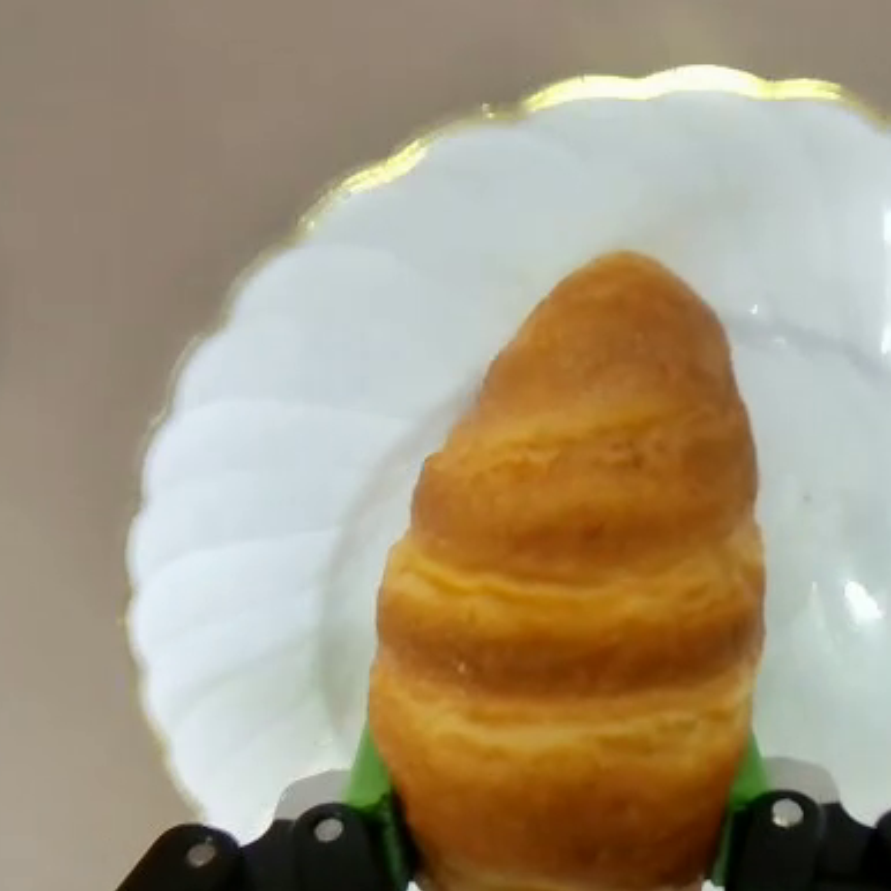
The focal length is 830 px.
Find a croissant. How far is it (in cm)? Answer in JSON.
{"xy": [571, 596], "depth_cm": 11.6}
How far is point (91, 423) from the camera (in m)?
0.157
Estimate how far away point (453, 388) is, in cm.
13.9
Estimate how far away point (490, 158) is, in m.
0.121
